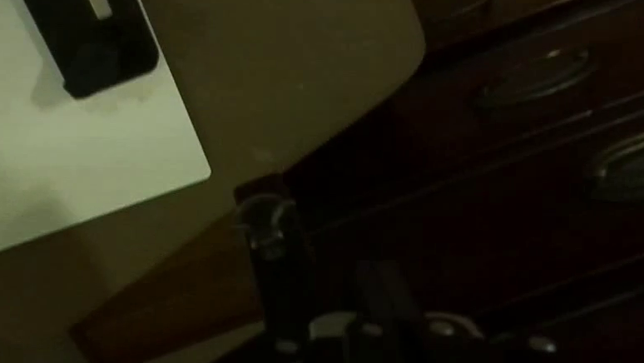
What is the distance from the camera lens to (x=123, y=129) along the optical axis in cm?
40.6

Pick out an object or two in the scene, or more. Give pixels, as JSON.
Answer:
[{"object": "small round glint", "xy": [272, 251]}]

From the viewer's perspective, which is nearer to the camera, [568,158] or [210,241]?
[568,158]

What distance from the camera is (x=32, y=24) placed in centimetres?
36.5

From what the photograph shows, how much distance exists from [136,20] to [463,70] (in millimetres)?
305

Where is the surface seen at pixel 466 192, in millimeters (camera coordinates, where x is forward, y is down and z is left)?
(419, 8, -96)

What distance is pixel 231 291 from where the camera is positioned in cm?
106.7

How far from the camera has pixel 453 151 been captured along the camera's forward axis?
18.23 inches

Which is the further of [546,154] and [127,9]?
[546,154]

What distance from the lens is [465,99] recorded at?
1.706 feet

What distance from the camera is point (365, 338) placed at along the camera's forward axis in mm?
123

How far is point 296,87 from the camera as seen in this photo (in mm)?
430

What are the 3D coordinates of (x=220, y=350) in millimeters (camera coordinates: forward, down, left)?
(1091, 310, 186)

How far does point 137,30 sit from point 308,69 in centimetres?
11.8

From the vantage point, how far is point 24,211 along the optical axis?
0.42 m

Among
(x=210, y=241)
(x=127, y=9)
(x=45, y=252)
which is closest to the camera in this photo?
(x=127, y=9)

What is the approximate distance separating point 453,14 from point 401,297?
549 mm

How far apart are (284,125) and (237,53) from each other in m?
0.06
